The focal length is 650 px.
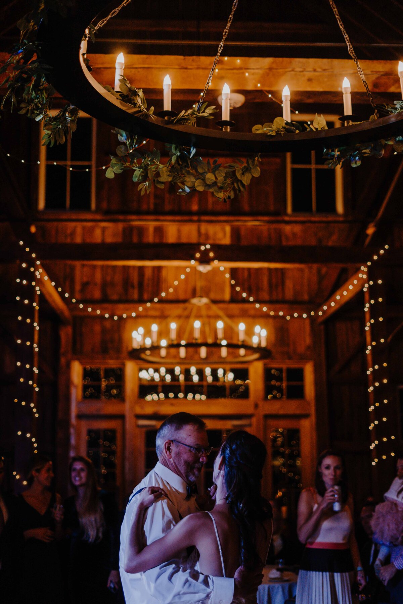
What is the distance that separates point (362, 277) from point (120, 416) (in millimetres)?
4540

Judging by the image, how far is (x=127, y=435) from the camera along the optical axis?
34.0 ft

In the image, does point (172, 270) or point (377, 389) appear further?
point (172, 270)

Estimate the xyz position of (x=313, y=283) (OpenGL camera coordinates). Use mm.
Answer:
(1822, 302, -10531)

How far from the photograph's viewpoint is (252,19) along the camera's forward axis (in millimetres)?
5734

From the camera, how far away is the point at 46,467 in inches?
192

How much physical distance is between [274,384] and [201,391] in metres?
1.21

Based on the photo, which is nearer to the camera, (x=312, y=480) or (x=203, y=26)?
(x=203, y=26)

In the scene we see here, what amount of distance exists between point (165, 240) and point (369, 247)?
324 cm

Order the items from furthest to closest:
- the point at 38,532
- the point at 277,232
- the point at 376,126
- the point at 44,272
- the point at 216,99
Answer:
the point at 277,232 → the point at 44,272 → the point at 216,99 → the point at 38,532 → the point at 376,126

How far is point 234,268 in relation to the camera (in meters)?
10.5

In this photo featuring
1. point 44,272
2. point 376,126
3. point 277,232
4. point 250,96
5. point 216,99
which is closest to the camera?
point 376,126

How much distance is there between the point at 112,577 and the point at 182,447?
9.33ft

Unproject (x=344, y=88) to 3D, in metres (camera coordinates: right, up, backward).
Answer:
(0.54, 0.80, -2.44)

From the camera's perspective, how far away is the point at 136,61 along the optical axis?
5031mm

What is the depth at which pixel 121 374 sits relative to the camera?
35.0 feet

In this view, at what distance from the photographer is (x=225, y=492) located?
7.38ft

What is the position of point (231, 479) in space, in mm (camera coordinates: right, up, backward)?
(105, -620, -2268)

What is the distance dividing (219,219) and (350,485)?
15.3 feet

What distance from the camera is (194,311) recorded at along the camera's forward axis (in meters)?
10.5

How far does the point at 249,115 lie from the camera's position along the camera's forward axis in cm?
983

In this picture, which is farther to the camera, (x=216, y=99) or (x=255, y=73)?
(x=216, y=99)

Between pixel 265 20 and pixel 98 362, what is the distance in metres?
6.41
